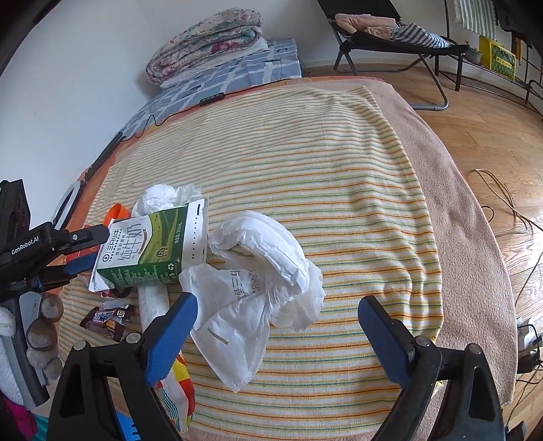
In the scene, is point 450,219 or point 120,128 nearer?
point 450,219

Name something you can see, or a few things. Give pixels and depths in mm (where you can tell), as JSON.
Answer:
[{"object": "crumpled white plastic bag", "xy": [253, 288], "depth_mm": 128}, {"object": "black folding chair", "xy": [358, 5]}, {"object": "folded quilt", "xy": [208, 45]}]

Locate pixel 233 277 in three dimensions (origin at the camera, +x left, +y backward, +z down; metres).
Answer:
(0.023, -0.126, 0.035)

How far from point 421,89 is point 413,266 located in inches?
54.51

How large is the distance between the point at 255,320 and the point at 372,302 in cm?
7.4

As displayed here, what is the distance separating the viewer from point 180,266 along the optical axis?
162 mm

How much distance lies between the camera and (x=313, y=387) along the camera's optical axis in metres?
0.11

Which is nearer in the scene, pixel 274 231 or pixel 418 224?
pixel 274 231

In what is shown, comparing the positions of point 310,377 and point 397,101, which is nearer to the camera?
point 310,377

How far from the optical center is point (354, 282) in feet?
0.48

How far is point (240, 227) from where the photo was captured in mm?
115

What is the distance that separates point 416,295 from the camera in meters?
0.12

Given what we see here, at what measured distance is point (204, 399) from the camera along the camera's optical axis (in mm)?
121

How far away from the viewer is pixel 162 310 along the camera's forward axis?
16.1cm

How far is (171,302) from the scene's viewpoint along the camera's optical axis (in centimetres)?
17.5

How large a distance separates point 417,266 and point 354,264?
0.173 ft

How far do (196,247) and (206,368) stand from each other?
0.341 ft

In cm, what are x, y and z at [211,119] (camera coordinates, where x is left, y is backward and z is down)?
(11.1, -35.3, -18.7)
